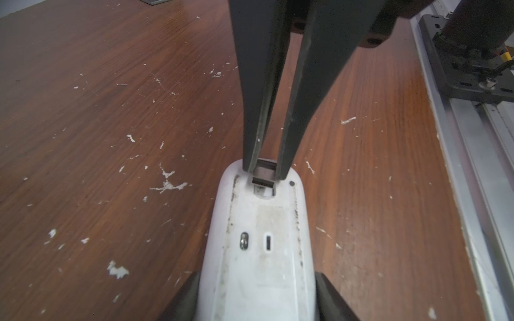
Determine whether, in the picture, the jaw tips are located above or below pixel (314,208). Below.
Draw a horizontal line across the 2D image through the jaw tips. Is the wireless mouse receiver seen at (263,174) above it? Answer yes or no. Yes.
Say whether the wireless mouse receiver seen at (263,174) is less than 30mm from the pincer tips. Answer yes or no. No.
